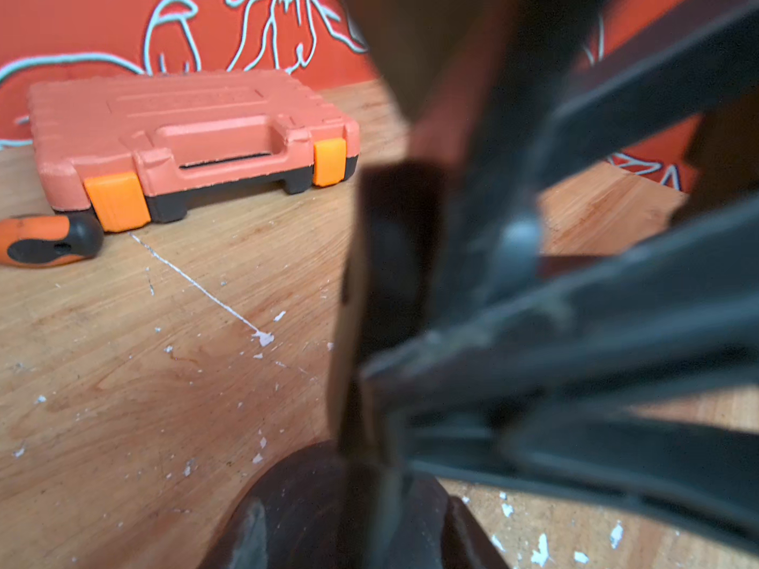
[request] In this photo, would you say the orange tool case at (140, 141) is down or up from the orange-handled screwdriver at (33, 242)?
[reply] up
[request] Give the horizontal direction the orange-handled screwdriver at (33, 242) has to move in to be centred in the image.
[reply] right
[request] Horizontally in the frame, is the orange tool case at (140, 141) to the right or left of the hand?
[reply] left
